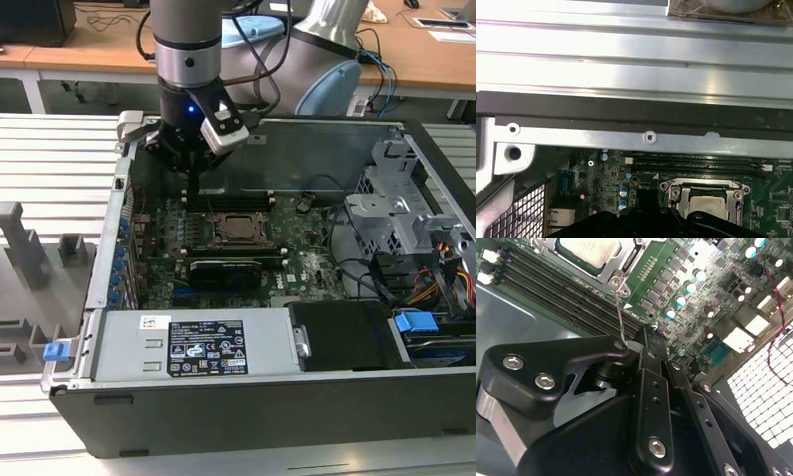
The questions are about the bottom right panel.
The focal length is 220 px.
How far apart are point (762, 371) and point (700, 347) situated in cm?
6.7

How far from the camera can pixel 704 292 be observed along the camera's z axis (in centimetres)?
19.5

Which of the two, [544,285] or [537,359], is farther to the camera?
[544,285]

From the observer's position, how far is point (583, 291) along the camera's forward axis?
198 mm

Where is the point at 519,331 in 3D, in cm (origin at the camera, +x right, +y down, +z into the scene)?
(-10.6, -2.3, 20.3)

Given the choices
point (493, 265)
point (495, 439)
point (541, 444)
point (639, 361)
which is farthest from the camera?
point (493, 265)

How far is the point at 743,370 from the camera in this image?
0.19 m

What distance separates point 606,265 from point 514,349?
0.420ft

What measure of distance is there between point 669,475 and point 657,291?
0.16 m

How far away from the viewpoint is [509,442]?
2.60 inches

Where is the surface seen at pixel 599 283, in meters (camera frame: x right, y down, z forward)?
(-0.031, -0.064, 0.193)

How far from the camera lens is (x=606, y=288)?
19.4 cm

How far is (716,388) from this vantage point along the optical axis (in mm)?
207

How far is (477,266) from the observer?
190 mm

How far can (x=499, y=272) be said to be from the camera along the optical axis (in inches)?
7.16

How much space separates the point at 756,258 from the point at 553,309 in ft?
0.60

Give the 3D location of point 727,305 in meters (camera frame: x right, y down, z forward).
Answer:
(0.085, -0.047, 0.201)

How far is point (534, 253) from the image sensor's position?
18.2 centimetres

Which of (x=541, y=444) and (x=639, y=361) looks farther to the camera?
(x=639, y=361)

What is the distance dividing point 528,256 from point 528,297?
37 mm

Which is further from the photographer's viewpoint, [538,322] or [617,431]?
[538,322]

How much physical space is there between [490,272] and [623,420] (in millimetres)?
178

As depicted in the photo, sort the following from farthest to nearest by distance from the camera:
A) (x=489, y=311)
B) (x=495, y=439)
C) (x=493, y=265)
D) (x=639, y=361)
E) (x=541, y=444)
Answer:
(x=489, y=311)
(x=493, y=265)
(x=639, y=361)
(x=495, y=439)
(x=541, y=444)
